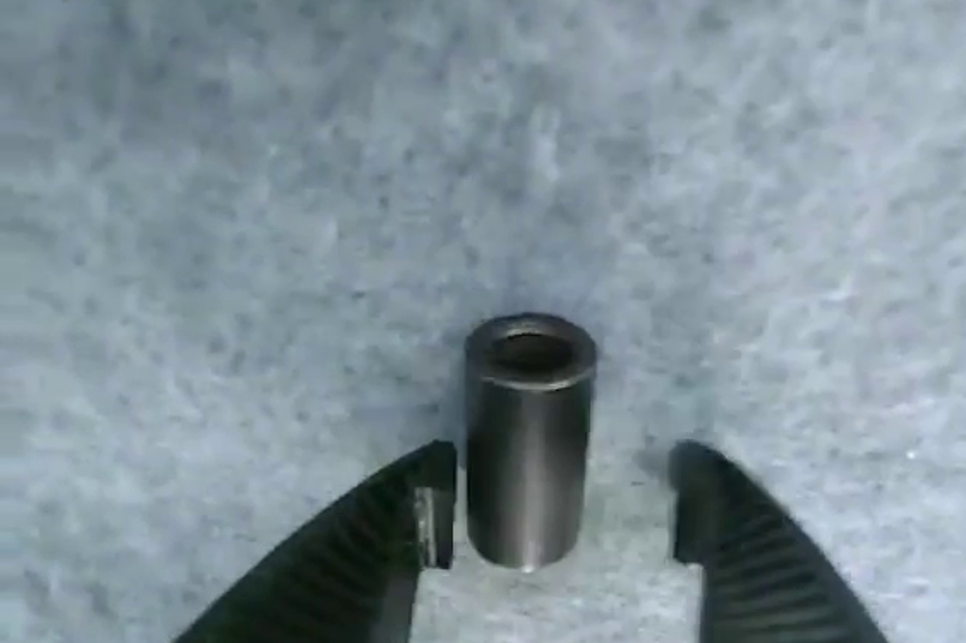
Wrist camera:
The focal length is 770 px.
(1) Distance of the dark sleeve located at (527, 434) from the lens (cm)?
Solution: 10.5
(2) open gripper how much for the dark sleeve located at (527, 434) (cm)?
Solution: 1.7
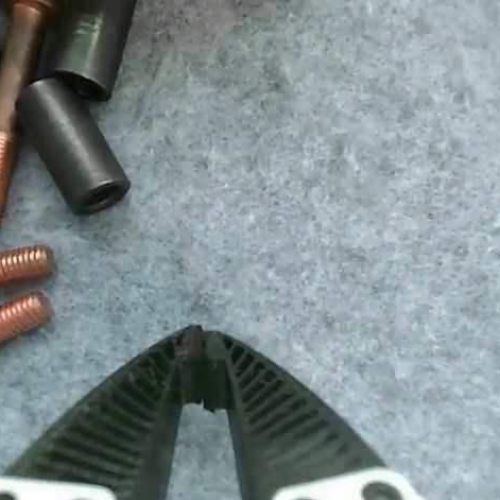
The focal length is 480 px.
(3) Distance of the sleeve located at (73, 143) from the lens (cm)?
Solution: 13.3
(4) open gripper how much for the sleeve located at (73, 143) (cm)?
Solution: 1.7
